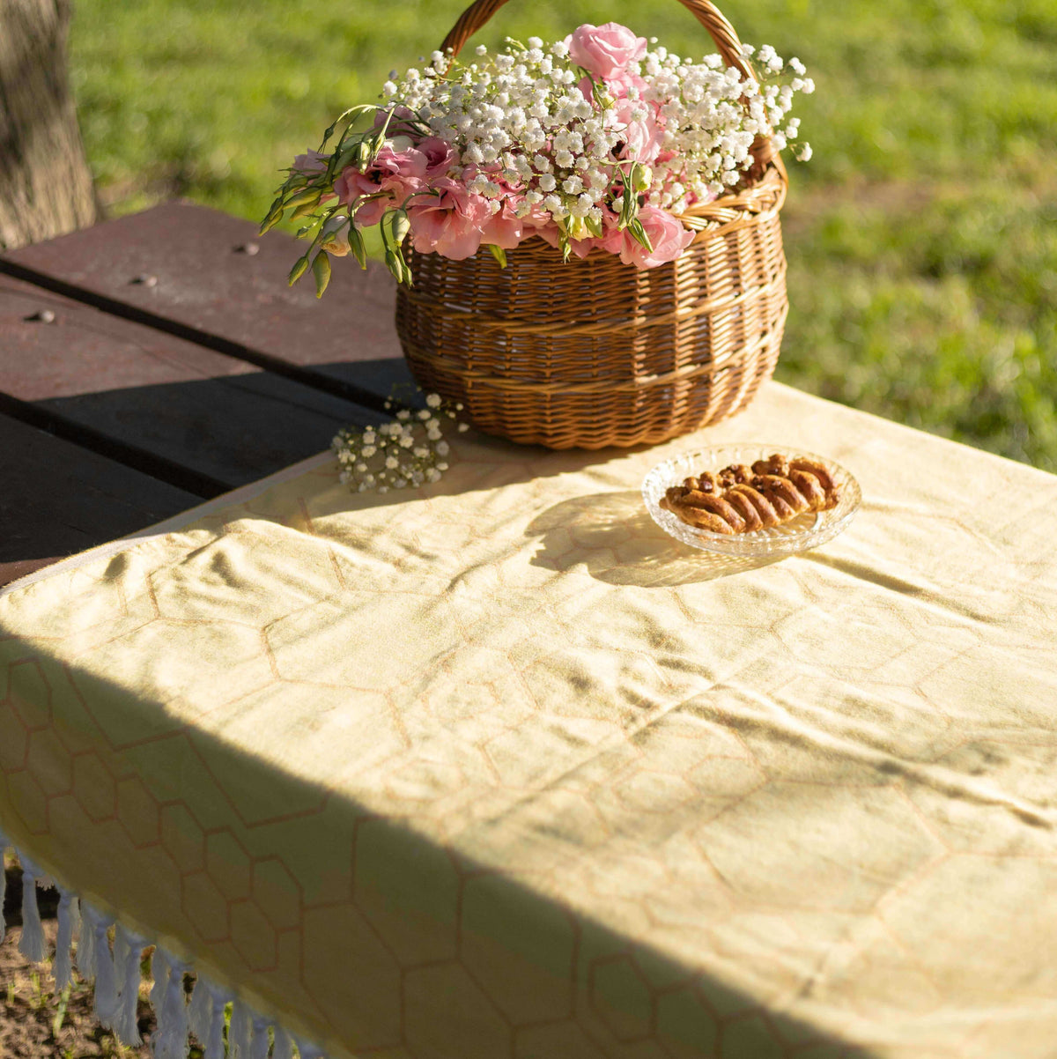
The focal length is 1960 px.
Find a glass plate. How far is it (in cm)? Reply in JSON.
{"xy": [757, 539], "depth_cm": 147.1}
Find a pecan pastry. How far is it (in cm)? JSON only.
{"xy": [752, 494], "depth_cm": 151.3}
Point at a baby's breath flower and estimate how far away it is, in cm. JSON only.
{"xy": [396, 449], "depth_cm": 161.5}
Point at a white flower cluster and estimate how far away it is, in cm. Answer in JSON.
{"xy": [601, 126], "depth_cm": 143.6}
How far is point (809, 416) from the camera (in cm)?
172.0
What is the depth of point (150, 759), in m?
1.315
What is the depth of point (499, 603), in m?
1.441
